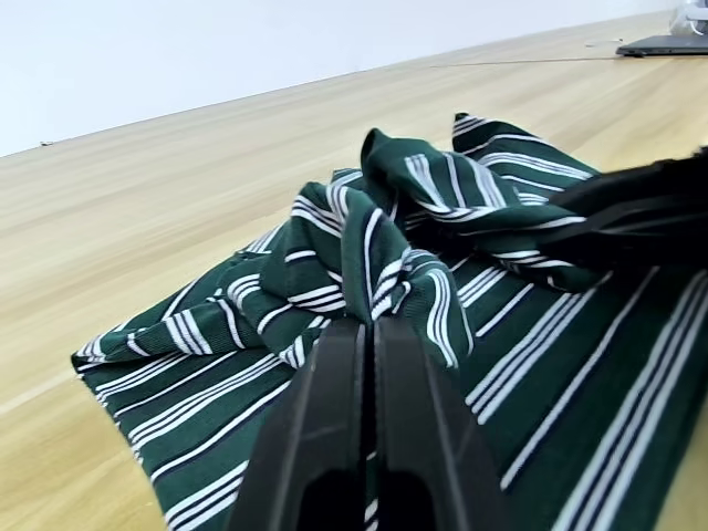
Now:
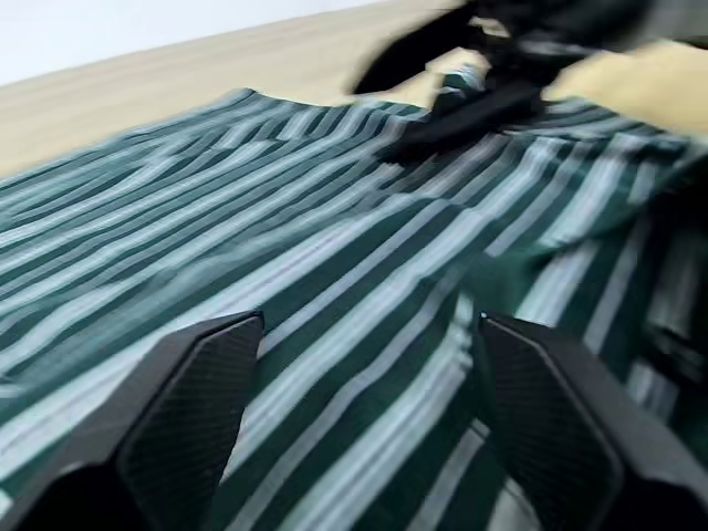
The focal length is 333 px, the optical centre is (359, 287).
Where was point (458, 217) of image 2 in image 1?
moved
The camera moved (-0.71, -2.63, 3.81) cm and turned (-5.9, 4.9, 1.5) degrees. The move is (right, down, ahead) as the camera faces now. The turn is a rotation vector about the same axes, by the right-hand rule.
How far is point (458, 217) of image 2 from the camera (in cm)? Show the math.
In image 1: it moved, so can't triangulate
Depth: about 17.7 cm
